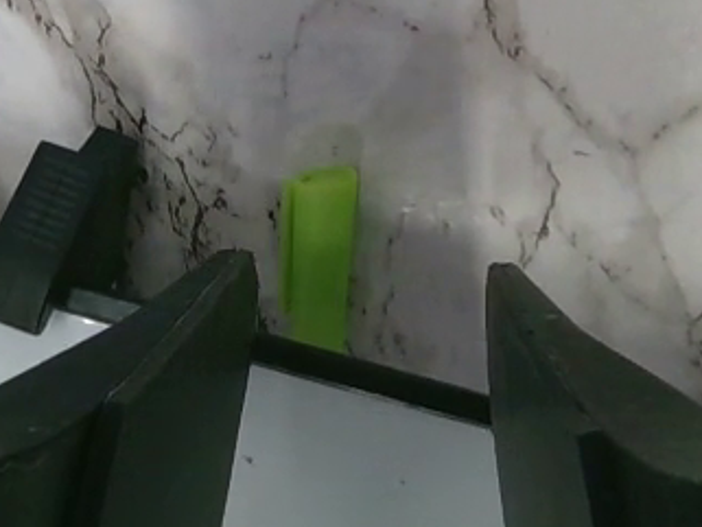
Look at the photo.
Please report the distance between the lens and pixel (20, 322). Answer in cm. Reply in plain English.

About 14.6 cm.

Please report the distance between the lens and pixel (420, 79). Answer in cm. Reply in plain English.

About 15.6 cm.

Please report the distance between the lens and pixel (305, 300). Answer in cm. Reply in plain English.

About 17.4 cm.

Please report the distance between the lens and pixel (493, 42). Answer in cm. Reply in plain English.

About 15.0 cm.

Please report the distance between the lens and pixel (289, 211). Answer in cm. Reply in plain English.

About 16.7 cm.

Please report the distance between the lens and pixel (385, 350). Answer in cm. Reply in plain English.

About 18.8 cm.

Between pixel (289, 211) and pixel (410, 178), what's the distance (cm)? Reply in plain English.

Roughly 2.4 cm.

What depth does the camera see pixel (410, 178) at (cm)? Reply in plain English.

The camera is 16.6 cm from pixel (410, 178).

